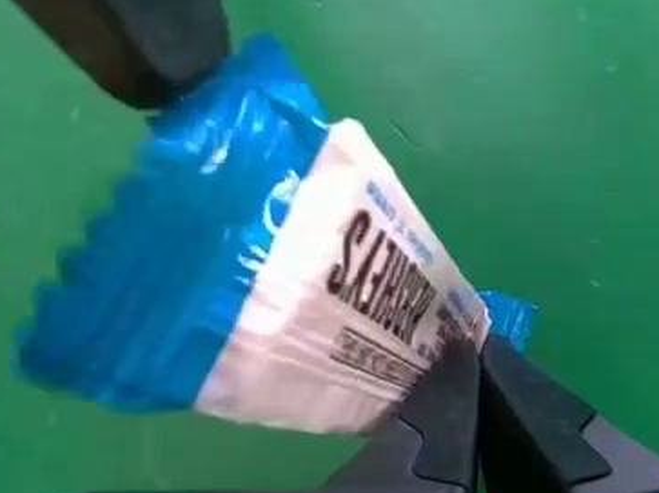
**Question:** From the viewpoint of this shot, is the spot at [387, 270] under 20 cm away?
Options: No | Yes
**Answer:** Yes

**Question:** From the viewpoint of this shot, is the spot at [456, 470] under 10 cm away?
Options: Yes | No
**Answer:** Yes

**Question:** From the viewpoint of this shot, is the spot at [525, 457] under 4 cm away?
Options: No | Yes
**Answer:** No

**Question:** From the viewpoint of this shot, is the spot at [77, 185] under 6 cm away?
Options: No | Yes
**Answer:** No

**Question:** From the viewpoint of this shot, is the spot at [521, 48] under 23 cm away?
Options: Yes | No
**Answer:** Yes

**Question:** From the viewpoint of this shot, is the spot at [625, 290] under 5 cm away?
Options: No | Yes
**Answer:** No

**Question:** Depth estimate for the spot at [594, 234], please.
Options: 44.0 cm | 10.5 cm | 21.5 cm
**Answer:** 10.5 cm

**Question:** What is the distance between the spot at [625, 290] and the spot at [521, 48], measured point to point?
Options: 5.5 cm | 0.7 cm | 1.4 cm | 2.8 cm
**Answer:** 5.5 cm

